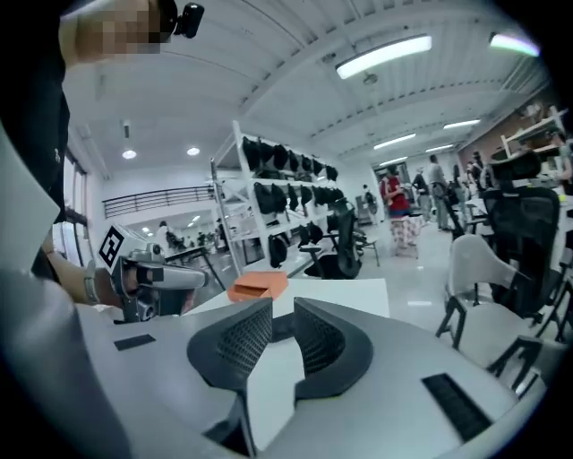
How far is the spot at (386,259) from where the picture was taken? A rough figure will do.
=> 2.0 metres
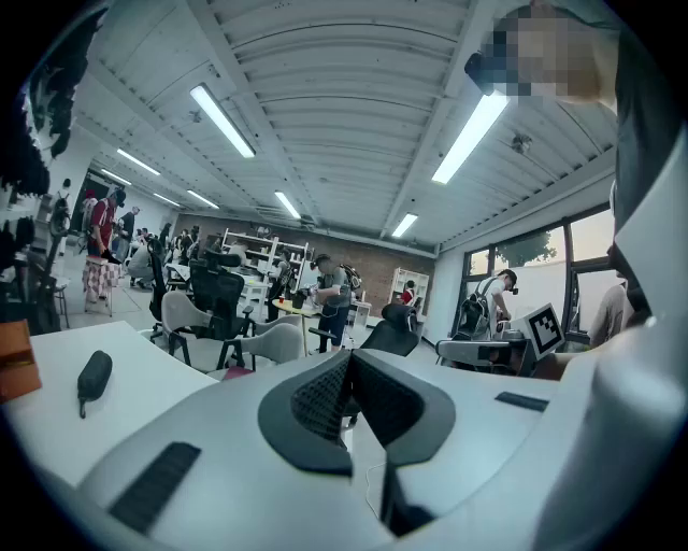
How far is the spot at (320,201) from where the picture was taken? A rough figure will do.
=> 3.8 metres
